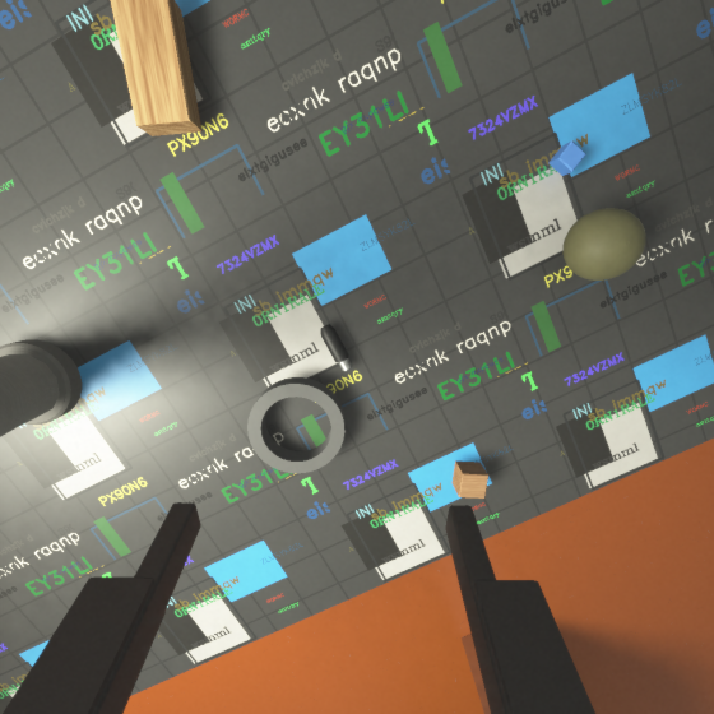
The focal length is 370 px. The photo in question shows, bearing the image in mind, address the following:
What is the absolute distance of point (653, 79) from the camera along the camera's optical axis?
0.36m

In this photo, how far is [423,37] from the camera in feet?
1.13

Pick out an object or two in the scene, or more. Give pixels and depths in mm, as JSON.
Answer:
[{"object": "block", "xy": [568, 158], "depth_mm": 354}, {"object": "ball", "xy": [604, 244], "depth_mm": 332}, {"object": "plug", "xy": [335, 347], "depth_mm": 393}, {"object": "cube", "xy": [469, 480], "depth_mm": 420}]

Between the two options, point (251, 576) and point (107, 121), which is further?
point (251, 576)

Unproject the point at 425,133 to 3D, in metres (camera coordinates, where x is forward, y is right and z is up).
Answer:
(0.363, 0.066, 0.217)

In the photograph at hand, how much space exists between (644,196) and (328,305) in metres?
0.34

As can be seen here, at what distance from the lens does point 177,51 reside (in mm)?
317

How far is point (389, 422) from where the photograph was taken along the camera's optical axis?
433 mm

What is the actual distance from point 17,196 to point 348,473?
444 millimetres

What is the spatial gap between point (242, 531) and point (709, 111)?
67.1cm

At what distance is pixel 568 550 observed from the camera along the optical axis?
1.32m

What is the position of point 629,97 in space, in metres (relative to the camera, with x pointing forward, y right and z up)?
(0.361, 0.262, 0.250)

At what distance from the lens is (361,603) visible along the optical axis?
1.35 metres

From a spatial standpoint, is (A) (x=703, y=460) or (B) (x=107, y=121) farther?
(A) (x=703, y=460)

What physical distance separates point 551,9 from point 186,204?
386mm

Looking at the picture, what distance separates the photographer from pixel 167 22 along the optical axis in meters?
0.31

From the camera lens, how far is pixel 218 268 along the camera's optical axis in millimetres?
387

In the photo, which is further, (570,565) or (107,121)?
(570,565)
